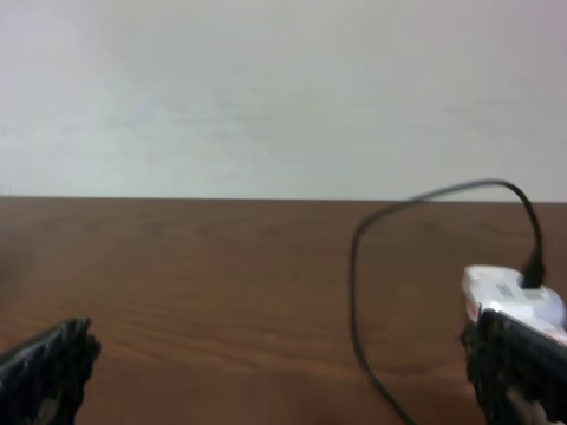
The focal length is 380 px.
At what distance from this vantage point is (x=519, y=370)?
0.252 feet

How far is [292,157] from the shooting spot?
62.2 cm

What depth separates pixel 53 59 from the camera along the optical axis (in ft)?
2.00

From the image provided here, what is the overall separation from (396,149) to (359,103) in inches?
3.59

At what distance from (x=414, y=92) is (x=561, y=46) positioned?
0.18 metres

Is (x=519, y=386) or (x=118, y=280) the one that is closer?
(x=519, y=386)

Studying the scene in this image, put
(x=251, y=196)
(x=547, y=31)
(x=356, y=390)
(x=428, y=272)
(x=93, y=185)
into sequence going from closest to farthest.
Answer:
(x=356, y=390) → (x=428, y=272) → (x=547, y=31) → (x=251, y=196) → (x=93, y=185)

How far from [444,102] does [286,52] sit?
236mm

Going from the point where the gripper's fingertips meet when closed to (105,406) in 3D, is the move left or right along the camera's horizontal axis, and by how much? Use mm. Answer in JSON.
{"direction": "left", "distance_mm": 153}

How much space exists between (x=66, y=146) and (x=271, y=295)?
499mm

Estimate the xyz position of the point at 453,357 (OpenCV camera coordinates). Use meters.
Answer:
(0.150, 0.128, 0.344)

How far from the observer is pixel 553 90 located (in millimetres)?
519

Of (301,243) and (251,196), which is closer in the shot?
(301,243)

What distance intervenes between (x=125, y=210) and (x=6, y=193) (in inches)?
11.64

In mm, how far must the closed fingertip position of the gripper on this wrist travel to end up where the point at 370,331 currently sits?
308

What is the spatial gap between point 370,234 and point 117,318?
1.100 ft

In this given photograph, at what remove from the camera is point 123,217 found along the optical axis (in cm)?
64.8

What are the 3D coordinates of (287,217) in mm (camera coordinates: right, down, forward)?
(6, 8, 593)

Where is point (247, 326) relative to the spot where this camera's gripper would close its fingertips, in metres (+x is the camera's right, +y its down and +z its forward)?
(-0.035, 0.084, 0.304)

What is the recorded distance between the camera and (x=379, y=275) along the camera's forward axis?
1.481ft

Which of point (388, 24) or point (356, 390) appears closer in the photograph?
point (356, 390)

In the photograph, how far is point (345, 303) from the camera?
41.4cm

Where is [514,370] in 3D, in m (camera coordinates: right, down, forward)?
(0.047, 0.032, 0.078)

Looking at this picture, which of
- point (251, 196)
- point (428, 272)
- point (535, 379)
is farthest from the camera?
point (251, 196)

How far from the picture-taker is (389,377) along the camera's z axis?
33.1 centimetres

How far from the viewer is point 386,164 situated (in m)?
0.60

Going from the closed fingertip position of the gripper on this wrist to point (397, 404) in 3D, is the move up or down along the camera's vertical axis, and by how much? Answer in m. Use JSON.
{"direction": "down", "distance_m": 0.119}
